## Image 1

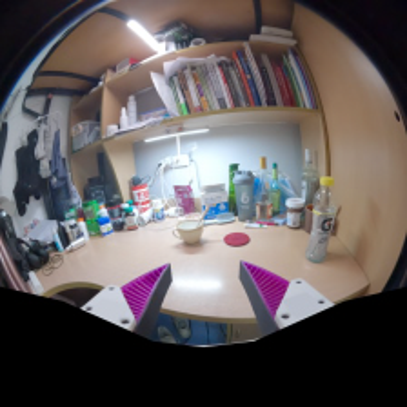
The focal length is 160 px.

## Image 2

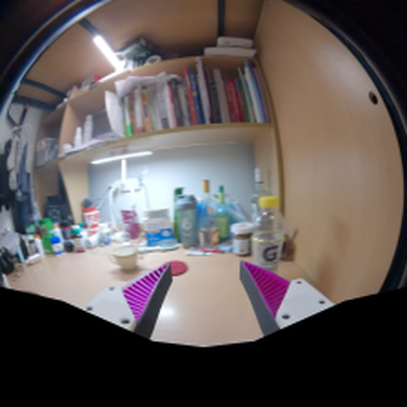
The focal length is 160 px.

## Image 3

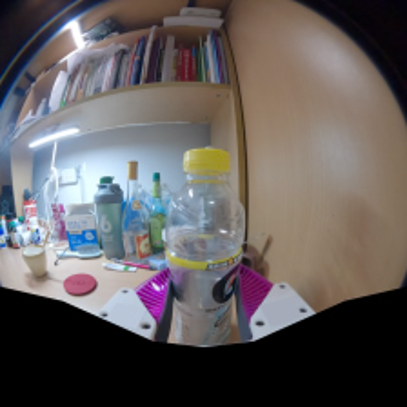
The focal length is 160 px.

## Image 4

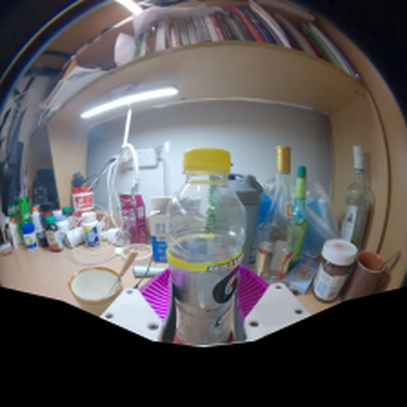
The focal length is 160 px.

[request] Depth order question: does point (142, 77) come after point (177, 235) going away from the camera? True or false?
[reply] true
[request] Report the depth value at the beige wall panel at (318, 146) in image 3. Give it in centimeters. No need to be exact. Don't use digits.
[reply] fifteen centimetres
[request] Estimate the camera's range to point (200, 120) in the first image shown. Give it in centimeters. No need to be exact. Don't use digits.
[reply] sixty centimetres
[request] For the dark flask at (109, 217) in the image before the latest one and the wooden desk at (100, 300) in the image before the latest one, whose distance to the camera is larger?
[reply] the dark flask
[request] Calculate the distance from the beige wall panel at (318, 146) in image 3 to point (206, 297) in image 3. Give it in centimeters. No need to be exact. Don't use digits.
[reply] twenty-one centimetres
